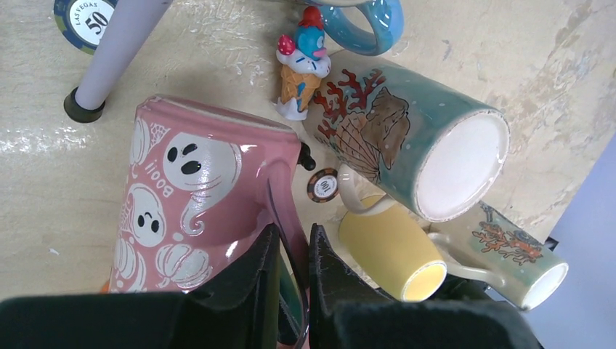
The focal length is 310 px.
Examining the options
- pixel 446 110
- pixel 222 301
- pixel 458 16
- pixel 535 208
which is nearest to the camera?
pixel 222 301

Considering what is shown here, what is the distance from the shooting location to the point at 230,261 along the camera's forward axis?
0.144m

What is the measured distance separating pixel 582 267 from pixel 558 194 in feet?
0.602

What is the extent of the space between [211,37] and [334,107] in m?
0.098

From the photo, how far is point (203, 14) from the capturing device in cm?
20.7

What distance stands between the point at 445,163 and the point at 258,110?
0.152 meters

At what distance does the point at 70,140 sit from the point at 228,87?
11.3cm

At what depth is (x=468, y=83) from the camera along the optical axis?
0.342 meters

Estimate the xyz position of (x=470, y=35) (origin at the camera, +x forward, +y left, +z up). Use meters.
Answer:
(0.311, -0.158, 0.142)

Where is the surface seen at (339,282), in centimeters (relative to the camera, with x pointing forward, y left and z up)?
(7.8, -0.7, -2.6)

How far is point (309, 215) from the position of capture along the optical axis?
33.7cm

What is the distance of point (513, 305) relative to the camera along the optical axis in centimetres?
36.7

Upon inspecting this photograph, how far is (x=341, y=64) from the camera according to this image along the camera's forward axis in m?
0.242

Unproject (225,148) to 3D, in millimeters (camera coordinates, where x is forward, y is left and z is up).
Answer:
(136, 38, 12)

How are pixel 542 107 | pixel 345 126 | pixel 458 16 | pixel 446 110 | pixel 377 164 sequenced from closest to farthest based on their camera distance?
pixel 446 110
pixel 377 164
pixel 345 126
pixel 458 16
pixel 542 107

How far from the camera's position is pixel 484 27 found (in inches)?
12.35

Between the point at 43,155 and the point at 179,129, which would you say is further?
the point at 43,155

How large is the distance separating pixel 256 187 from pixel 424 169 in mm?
88

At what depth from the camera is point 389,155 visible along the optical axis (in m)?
0.180

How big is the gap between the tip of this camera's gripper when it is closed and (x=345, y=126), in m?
0.095

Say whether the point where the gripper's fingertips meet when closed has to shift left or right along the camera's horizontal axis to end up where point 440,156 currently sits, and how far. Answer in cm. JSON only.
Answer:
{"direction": "right", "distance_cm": 7.6}

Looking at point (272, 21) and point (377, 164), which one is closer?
point (377, 164)

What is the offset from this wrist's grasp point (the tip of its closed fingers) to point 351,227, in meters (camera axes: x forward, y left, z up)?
(0.203, -0.051, -0.032)

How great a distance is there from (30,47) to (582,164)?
2.516ft

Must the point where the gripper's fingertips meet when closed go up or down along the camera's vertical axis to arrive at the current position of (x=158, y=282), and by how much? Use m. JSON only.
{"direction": "down", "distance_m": 0.022}

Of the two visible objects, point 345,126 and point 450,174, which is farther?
point 345,126

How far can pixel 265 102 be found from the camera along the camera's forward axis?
10.02 inches
